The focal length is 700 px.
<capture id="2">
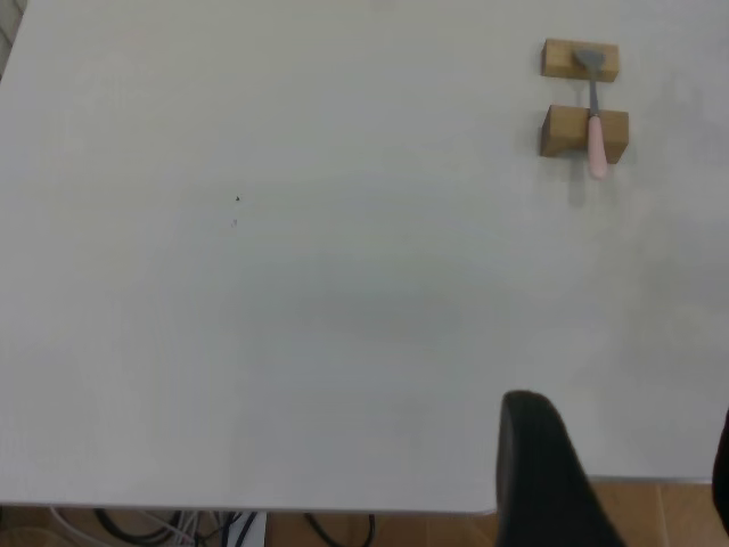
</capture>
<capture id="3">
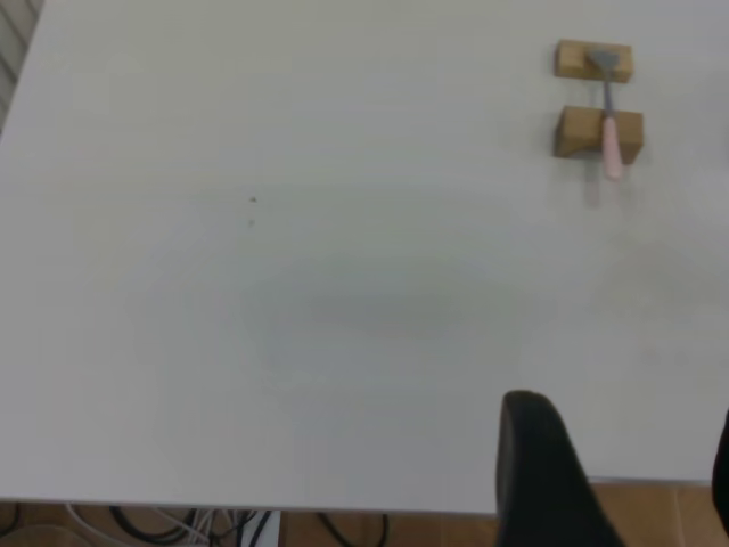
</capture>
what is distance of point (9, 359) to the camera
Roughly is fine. 506 mm.
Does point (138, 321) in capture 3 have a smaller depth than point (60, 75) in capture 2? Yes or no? Yes.
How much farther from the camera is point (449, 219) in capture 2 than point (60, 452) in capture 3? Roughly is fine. 76 mm.
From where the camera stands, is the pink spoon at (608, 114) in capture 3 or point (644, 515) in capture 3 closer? The pink spoon at (608, 114) in capture 3.
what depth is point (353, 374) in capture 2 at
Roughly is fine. 496 mm.
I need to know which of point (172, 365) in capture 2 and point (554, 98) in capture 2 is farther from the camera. Point (554, 98) in capture 2.
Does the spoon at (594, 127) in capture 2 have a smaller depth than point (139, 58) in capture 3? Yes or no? Yes.
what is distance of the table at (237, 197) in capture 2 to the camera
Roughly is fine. 561 mm.
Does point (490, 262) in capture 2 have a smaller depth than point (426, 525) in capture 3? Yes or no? Yes.
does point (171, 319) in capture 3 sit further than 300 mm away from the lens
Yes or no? Yes.
